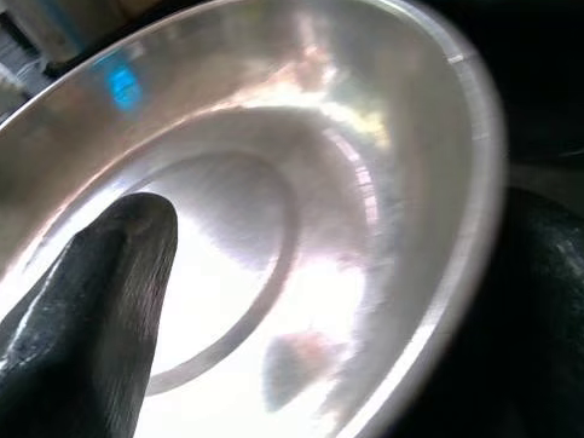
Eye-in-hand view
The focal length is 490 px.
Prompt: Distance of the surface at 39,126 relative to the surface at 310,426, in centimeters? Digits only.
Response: 16.1

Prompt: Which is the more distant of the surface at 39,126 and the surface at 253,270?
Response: surface at 39,126

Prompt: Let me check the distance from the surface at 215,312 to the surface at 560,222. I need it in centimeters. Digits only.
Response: 8.7

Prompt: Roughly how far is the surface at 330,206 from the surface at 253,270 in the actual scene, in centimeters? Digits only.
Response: 2.8

